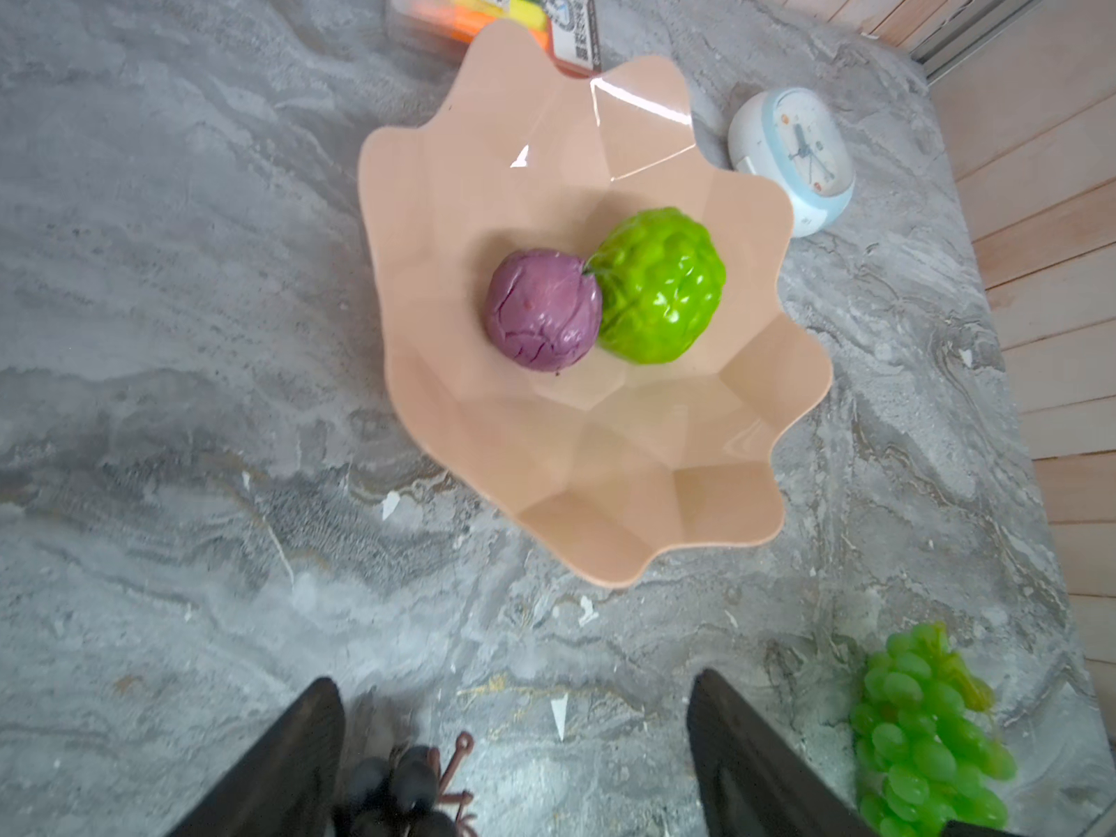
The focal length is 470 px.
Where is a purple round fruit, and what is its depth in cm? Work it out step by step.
Position in the image: (544, 300)
Edges: (486, 295), (599, 324)
Span in pixels = √((599 − 486)² + (324 − 295)²) = 117 px
Physical span ≈ 5.5 cm
Depth = focal length × physical span / span in pixels = 470 × 5.5 / 117 = 22.1 cm
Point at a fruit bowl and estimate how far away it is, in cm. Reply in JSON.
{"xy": [619, 455], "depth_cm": 25.8}
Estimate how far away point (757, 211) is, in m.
0.274
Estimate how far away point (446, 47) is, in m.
0.282
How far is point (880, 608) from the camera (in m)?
0.344
